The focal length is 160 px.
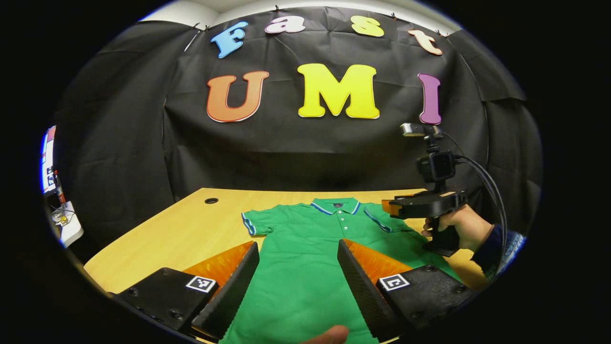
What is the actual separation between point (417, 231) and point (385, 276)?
34.4 cm

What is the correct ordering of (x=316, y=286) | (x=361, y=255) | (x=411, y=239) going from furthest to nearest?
(x=411, y=239) > (x=316, y=286) > (x=361, y=255)

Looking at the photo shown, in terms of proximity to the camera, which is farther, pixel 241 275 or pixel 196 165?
pixel 196 165

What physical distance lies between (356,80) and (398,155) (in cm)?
40.6

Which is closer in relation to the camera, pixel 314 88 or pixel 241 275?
pixel 241 275

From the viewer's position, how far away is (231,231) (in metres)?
0.343

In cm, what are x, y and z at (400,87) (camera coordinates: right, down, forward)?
(42.1, -43.6, 46.3)

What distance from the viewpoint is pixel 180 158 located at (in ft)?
1.942

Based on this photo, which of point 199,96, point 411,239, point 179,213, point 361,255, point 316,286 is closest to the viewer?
point 361,255

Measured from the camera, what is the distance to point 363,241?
12.02 inches

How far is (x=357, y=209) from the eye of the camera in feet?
1.463

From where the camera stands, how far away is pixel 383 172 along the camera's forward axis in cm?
61.3

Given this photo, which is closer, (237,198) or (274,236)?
(274,236)

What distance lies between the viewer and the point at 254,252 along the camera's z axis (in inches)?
4.65

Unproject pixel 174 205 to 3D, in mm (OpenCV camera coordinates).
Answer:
(-501, 132, 422)

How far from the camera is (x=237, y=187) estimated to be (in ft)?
2.227

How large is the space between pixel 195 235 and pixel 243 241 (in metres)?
0.140

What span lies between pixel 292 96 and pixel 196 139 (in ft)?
1.642

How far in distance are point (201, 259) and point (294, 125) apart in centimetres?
59.9

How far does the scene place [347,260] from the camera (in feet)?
0.362

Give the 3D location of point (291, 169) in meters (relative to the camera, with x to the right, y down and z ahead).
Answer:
(-0.055, -0.025, 0.643)

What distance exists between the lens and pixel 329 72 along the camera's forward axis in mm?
497

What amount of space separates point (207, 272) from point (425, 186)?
2.820 ft
